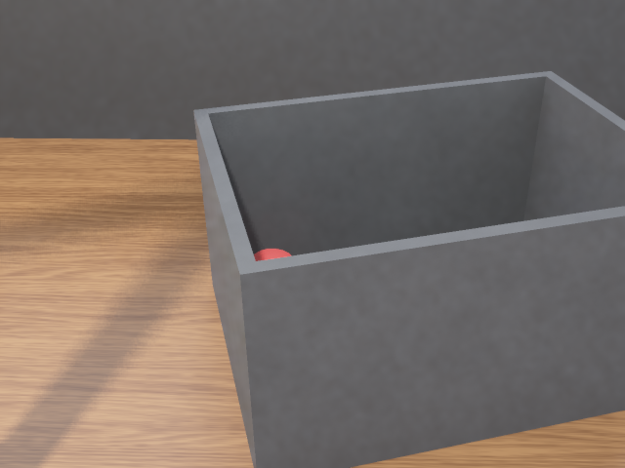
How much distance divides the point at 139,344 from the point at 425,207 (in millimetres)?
360

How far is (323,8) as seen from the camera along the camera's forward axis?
1245mm

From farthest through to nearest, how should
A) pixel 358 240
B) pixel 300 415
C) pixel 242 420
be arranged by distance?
pixel 358 240
pixel 242 420
pixel 300 415

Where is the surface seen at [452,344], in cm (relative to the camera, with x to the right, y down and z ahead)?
(11.2, 8.9, 60.3)

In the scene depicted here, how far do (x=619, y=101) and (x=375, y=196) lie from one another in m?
0.67

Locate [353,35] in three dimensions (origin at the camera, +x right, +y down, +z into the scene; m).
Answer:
(0.068, -0.335, 1.267)

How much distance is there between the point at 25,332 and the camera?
815 millimetres

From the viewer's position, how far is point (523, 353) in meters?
0.63

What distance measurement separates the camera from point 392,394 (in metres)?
0.62

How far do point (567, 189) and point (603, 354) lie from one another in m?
0.23

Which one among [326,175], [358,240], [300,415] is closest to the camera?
[300,415]

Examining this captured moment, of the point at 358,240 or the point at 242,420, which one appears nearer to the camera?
the point at 242,420

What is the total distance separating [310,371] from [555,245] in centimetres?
21.2

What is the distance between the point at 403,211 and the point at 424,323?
0.31 m

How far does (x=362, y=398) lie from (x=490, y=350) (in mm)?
112

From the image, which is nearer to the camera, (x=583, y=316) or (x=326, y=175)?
(x=583, y=316)

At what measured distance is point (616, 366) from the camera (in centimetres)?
66.6

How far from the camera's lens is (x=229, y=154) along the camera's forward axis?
78.6cm

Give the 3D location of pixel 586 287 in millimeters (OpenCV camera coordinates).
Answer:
(221, 43, 606)

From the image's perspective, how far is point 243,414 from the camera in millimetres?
682

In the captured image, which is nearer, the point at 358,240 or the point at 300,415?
the point at 300,415

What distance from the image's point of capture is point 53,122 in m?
1.39

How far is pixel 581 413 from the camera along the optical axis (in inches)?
27.16
